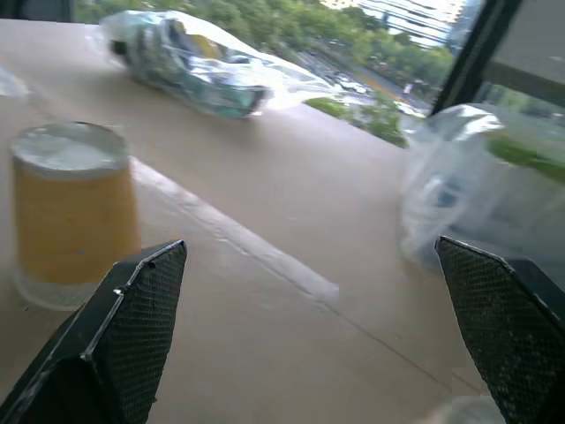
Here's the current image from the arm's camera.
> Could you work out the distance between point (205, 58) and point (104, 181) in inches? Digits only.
13.1
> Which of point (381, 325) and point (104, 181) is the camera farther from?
point (381, 325)
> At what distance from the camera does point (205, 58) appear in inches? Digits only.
17.6
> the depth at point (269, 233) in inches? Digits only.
11.1
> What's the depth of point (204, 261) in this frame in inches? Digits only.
9.4
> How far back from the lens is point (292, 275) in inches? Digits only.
9.8
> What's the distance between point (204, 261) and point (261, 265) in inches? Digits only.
1.6
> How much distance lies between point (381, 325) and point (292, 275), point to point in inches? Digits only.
2.7
